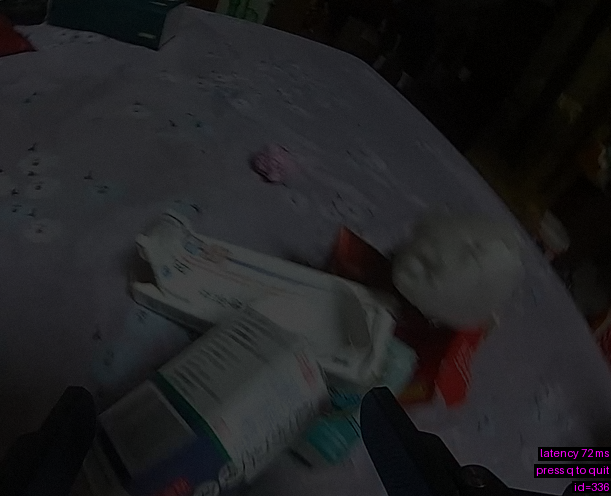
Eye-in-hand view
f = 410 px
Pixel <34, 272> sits 16 cm from the camera.
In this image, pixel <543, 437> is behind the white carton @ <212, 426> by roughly 14 cm.
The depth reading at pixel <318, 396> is 13 cm.
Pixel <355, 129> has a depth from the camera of 45 cm.
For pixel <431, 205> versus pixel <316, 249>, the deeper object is pixel <431, 205>.
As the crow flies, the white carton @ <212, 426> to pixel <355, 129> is 40 cm.
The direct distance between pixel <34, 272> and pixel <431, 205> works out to 35 cm.
